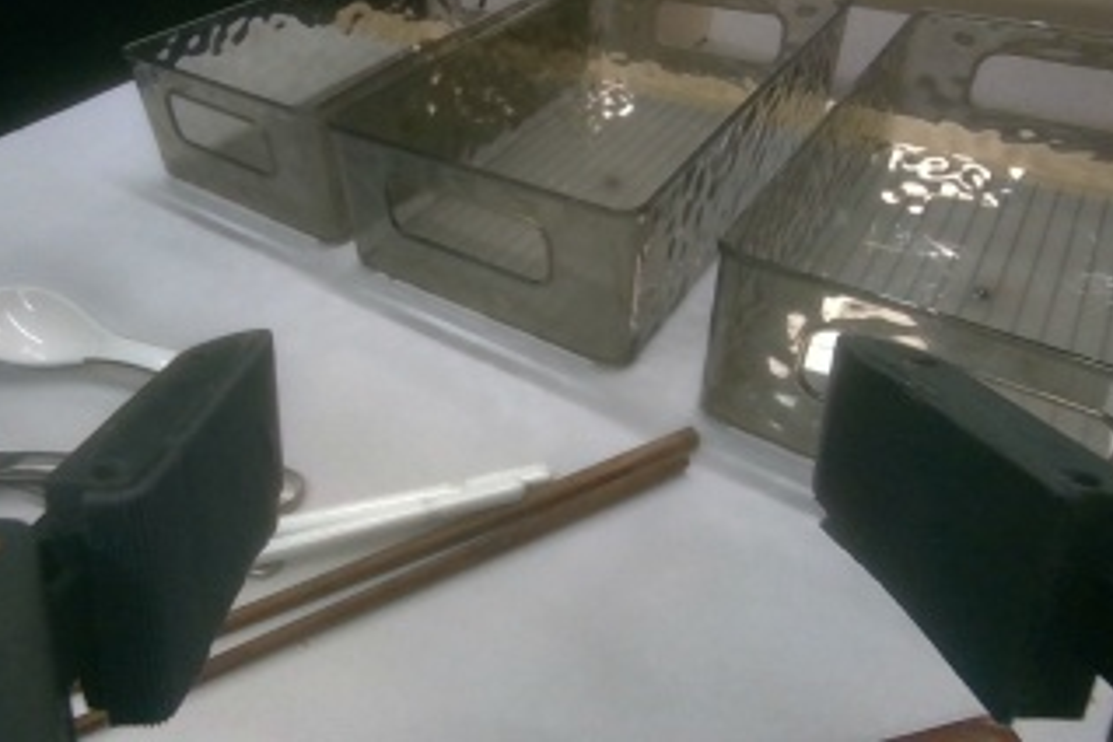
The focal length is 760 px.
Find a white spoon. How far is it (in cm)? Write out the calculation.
Position in the image: (29, 327)
Edge pixels: (67, 363), (69, 303)
Span in the image = √((69 - 67)² + (363 - 303)²) = 60 px
Physical span ≈ 2.8 cm
Distance from the camera = focal length · physical span / span in the image = 760 · 2.8 / 60 = 35.5 cm
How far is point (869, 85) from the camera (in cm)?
35.8
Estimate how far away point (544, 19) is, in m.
0.45
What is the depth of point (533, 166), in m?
0.44
